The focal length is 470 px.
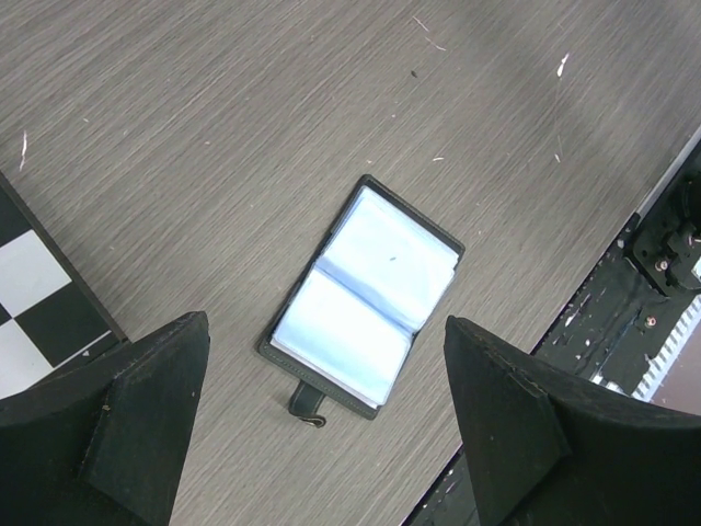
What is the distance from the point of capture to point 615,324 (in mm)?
447

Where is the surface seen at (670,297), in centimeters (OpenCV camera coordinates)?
(31.1, 3.4, 46.8)

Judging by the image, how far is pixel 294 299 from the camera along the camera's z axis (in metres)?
0.34

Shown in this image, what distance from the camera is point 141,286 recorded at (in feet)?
1.02

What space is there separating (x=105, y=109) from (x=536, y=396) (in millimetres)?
325

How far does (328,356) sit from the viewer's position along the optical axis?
33.5 centimetres

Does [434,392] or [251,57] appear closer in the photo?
[251,57]

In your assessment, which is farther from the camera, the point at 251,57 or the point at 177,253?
the point at 251,57

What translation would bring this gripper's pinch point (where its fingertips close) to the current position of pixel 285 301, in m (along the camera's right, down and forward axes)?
(-0.039, 0.010, 0.194)

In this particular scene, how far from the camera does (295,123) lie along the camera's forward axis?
1.164 ft

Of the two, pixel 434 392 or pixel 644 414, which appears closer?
pixel 644 414

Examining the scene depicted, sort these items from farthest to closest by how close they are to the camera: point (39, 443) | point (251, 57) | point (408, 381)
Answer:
point (408, 381) > point (251, 57) > point (39, 443)

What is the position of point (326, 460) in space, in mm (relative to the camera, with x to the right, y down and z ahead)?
(-18, 145, 347)

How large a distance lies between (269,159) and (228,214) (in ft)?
0.17

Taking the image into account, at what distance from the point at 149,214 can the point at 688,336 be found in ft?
1.67

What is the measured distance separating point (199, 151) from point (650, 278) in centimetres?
42.1

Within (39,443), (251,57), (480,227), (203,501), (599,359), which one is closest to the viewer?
(39,443)

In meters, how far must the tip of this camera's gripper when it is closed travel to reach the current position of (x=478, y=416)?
0.06

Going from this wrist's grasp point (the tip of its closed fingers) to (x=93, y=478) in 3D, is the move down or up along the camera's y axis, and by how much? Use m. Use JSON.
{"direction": "down", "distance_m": 0.017}

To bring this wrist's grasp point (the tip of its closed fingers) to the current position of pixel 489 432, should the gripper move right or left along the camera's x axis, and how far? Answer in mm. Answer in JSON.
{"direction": "right", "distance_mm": 40}

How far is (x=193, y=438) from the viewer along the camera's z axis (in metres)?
0.32

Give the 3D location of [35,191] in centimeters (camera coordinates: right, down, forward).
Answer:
(-20.0, -4.6, 29.2)

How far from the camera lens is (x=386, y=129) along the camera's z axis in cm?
38.0

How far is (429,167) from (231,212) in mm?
166

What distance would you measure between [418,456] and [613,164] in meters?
0.33

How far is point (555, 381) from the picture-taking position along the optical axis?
0.298 feet

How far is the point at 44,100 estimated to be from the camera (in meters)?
0.30
